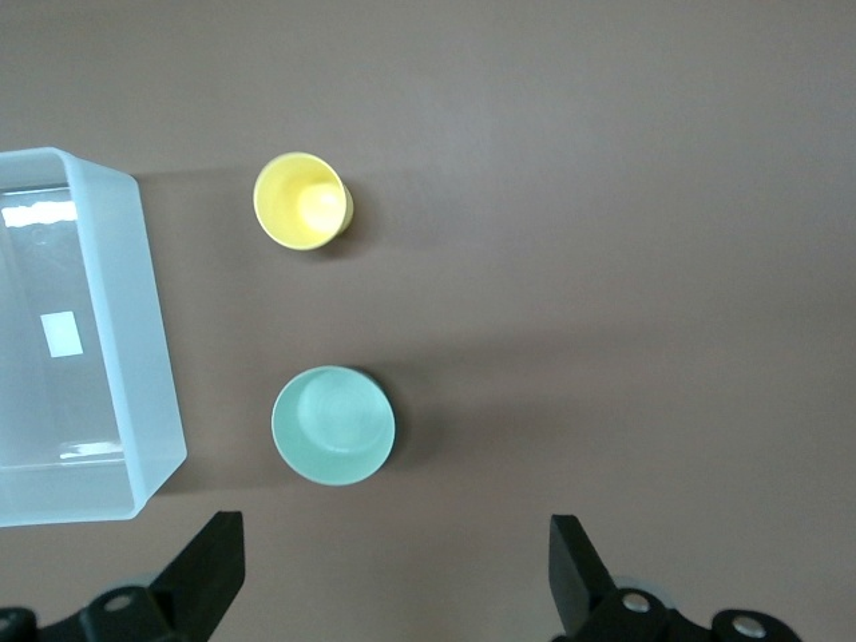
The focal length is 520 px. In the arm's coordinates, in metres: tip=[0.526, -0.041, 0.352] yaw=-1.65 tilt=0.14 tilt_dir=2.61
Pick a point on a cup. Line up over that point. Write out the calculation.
Cup: pixel (301, 199)
Going straight down, the gripper lands at: (443, 312)
Gap right in the image ≈ -0.135 m
Gap up in the image ≈ 0.115 m
Image right, in the arm's axes = (cos(yaw), sin(yaw)) = (cos(-1.65), sin(-1.65)) = (-0.079, -0.997)
Image up, in the arm's axes = (-sin(yaw), cos(yaw)) = (0.997, -0.079)
Move = gap right · image right + gap up · image up = -0.135 · (-0.079, -0.997) + 0.115 · (0.997, -0.079) = (0.125, 0.126) m
Goal = tip + move = (0.526, -0.041) + (0.125, 0.126) = (0.651, 0.085) m
Length of the move = √(0.125² + 0.126²) = 0.177 m
Lined up before the move (within 0.02 m)? 0.177 ≥ 0.02, so no
